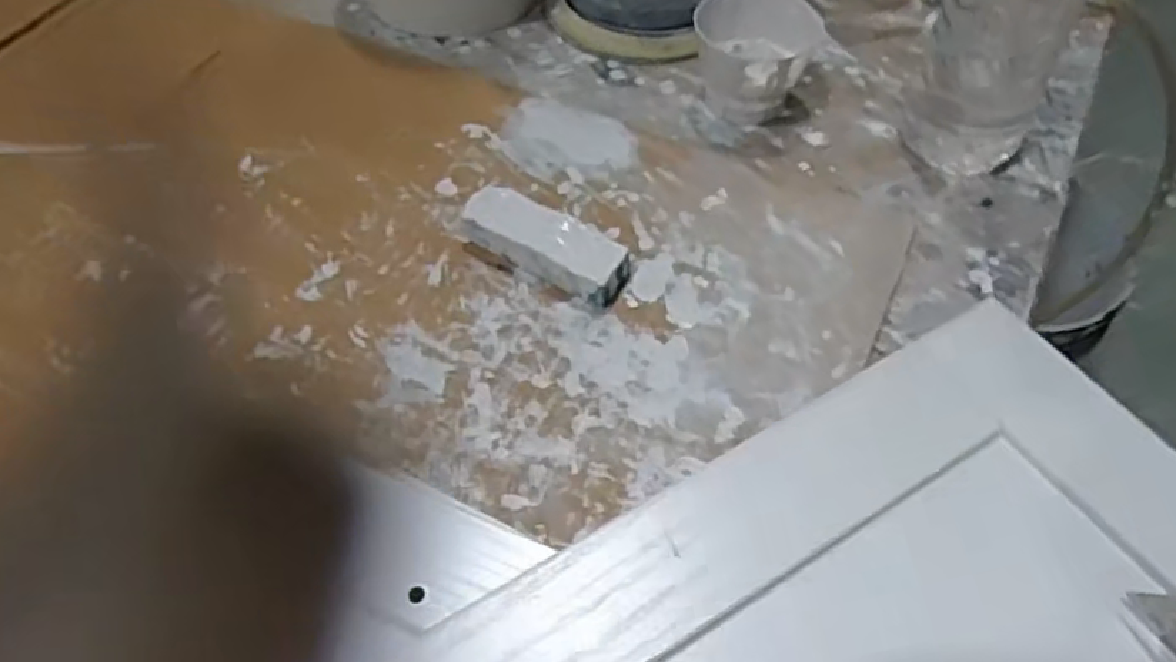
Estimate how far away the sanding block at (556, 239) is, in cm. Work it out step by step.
Edges: (465, 202), (627, 282)
True size ≈ 8.0 cm
Size in the image = √((627 − 465)² + (282 − 202)²) = 181 px
Focal length ≈ 910 px
Distance from the camera = focal length × true size / size in the image = 910 × 8.0 / 181 = 40.2 cm
